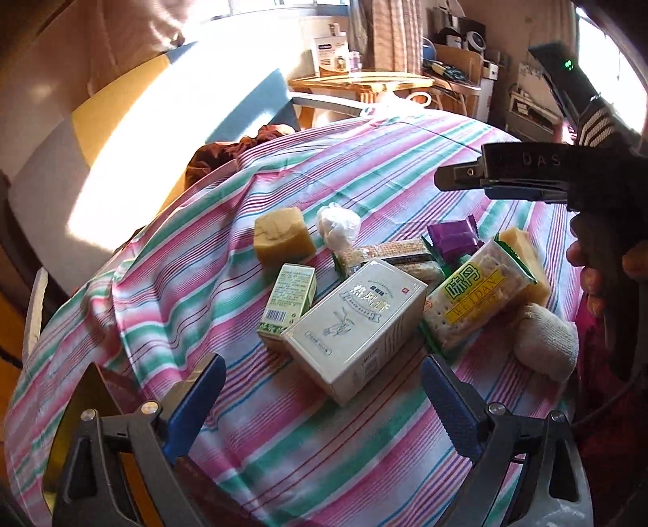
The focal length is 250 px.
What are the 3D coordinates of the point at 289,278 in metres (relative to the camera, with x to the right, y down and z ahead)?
(-0.028, -0.004, 0.213)

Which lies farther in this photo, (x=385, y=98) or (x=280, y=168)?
(x=385, y=98)

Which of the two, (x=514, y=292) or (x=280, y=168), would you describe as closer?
(x=514, y=292)

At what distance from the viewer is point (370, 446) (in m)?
0.15

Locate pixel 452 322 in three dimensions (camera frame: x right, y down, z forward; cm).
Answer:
(10.5, 3.1, 18.0)

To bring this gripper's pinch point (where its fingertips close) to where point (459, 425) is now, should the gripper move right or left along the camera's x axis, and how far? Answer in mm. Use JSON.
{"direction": "right", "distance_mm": 51}

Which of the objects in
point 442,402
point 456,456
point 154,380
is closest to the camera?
point 442,402

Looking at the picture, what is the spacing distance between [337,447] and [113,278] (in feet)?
1.17

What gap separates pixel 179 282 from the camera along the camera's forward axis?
0.26 m

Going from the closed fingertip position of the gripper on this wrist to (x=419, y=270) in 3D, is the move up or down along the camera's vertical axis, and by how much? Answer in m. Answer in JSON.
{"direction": "up", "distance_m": 0.047}

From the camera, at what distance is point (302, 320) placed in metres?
0.17

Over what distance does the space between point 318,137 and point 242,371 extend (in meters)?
0.45

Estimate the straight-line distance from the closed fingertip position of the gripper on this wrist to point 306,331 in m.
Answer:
0.03

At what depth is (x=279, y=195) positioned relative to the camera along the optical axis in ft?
1.12

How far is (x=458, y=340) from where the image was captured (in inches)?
6.97

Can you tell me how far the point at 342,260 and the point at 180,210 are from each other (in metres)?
0.24

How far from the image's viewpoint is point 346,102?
62.9cm

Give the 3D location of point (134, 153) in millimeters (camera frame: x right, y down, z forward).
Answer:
(-595, -414, 540)

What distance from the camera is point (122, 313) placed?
0.741 ft

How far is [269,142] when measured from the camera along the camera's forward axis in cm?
37.8

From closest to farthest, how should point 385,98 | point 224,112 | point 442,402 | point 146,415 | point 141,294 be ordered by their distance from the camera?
point 146,415 → point 442,402 → point 141,294 → point 224,112 → point 385,98

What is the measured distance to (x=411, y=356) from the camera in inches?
7.54

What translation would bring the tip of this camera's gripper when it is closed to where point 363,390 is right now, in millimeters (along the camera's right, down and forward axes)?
(32, 48, 50)

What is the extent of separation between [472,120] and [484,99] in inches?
65.86

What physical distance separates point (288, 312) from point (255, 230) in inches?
4.40

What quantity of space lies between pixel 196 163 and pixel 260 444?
0.58m

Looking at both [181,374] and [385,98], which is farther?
[385,98]
